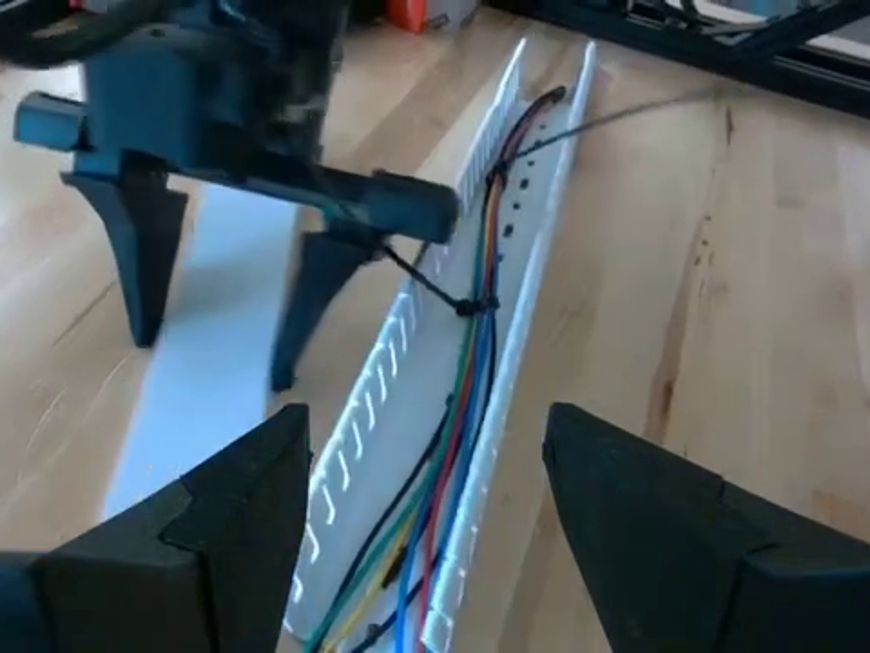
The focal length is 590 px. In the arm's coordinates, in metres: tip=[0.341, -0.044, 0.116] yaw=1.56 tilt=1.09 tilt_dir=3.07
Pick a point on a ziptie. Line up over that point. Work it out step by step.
Ziptie: pixel (468, 307)
Spot straight below the gripper: (356, 629)
Offset right in the image: about 0.053 m
Offset up in the image: about 0.154 m
Image right, in the arm's axes = (cos(yaw), sin(yaw)) = (cos(1.56), sin(1.56)) = (0.011, 1.000)
Image up, in the arm's axes = (-sin(yaw), cos(yaw)) = (-1.000, 0.011)
Move = offset right * image right + offset up * image up = 0.053 * (0.011, 1.000) + 0.154 * (-1.000, 0.011) = (-0.153, 0.055) m
Target = tip + move = (0.341, -0.044) + (-0.153, 0.055) = (0.188, 0.011) m
Length of the move = sqrt((-0.153)^2 + 0.055^2) = 0.163 m
Lined up before the move (within 0.02 m)? 0.163 >= 0.02, so no
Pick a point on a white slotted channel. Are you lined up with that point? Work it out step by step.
White slotted channel: pixel (412, 345)
Spot straight below the gripper: (356, 629)
Offset right in the image: about 0.024 m
Offset up in the image: about 0.128 m
Image right, in the arm's axes = (cos(yaw), sin(yaw)) = (cos(1.56), sin(1.56)) = (0.011, 1.000)
Image up, in the arm's axes = (-sin(yaw), cos(yaw)) = (-1.000, 0.011)
Move = offset right * image right + offset up * image up = 0.024 * (0.011, 1.000) + 0.128 * (-1.000, 0.011) = (-0.128, 0.025) m
Target = tip + move = (0.341, -0.044) + (-0.128, 0.025) = (0.213, -0.019) m
Length of the move = sqrt((-0.128)^2 + 0.025^2) = 0.130 m
Lined up (within 0.02 m)? 0.130 >= 0.02, so no
